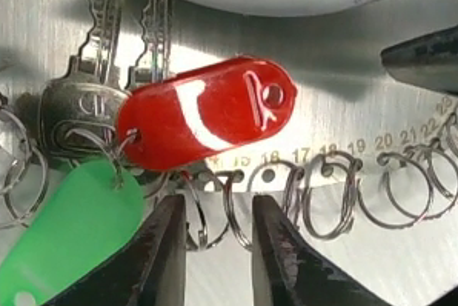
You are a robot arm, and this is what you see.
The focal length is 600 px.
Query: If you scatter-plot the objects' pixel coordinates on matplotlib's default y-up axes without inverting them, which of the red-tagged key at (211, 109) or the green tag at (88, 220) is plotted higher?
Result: The green tag.
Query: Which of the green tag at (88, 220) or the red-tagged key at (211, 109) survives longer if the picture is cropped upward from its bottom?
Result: The red-tagged key.
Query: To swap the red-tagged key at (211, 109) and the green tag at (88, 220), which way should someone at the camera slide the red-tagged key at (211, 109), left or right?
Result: Left.
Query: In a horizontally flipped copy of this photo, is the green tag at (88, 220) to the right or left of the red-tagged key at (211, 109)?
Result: Right.
